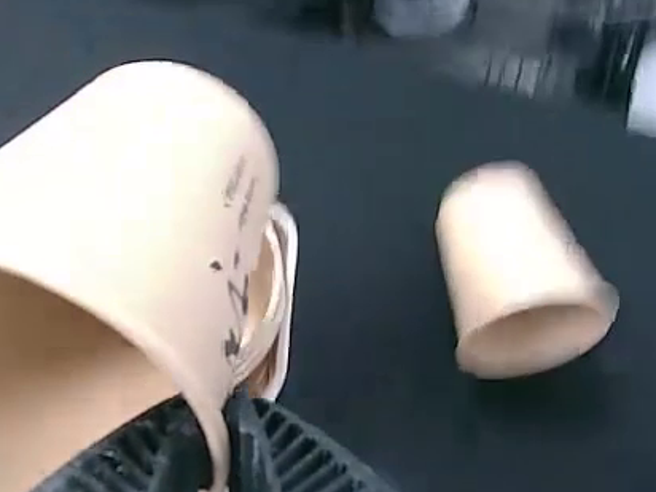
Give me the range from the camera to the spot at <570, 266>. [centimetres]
35.1 cm
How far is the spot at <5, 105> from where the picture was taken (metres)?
0.457 m
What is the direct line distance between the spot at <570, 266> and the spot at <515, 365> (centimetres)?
6.4 cm
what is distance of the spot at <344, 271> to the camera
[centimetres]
41.5 cm
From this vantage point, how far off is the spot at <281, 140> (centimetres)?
45.8 cm
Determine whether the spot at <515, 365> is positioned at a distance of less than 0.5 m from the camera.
yes
